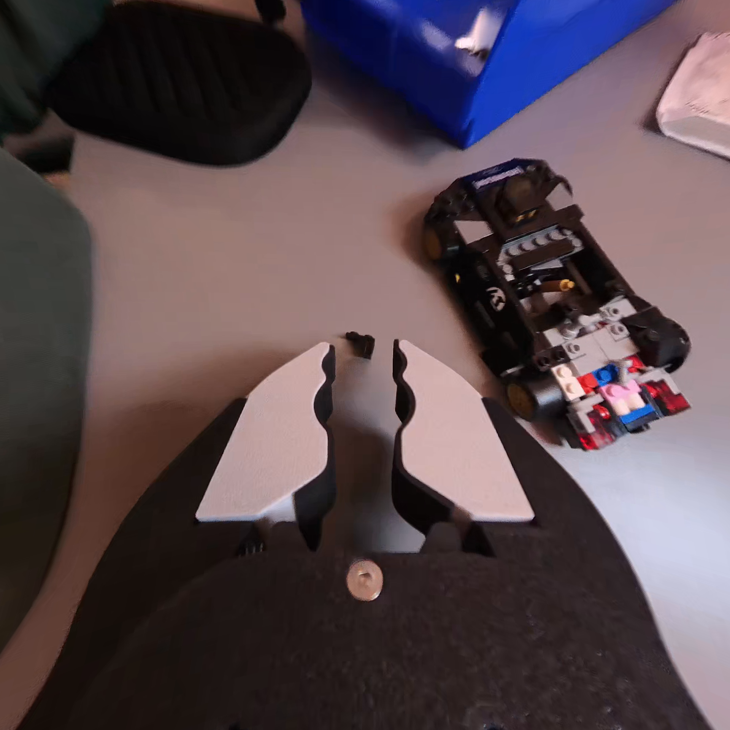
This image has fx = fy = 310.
(1) Find the distance between the surface at (14, 215) and the camera. A rough figure will do.
Solution: Maybe 14 centimetres.
(2) Compared with the surface at (74, 422), is the surface at (427, 376) farther from the camera?
Solution: no
(3) Which of these is closer to the viewer: the surface at (418, 46) or the surface at (49, 386)?
Solution: Should be the surface at (49, 386).
(4) Based on this photo, what's the distance between the surface at (418, 46) and the surface at (49, 386)? A rough figure will do.
Solution: Estimated: 26 centimetres.
(5) how far away is the surface at (537, 16) from the camera in this shot
A rough figure will do.
Solution: 14 centimetres, roughly.
(6) Distance of the surface at (313, 288) from the lens? A rough figure will do.
Solution: Its depth is about 18 centimetres.
